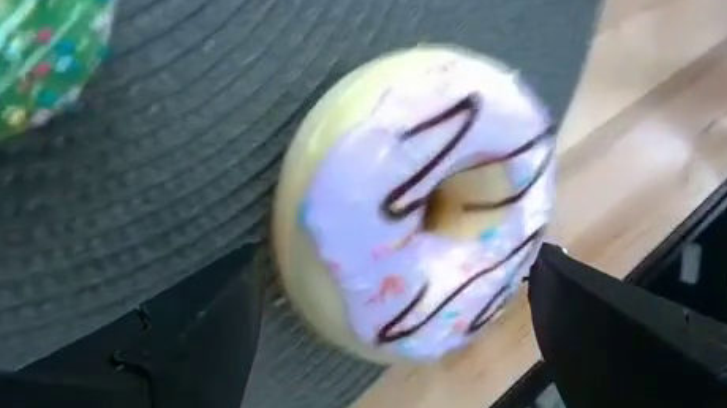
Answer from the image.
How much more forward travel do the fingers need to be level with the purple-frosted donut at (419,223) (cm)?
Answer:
~1.9 cm.
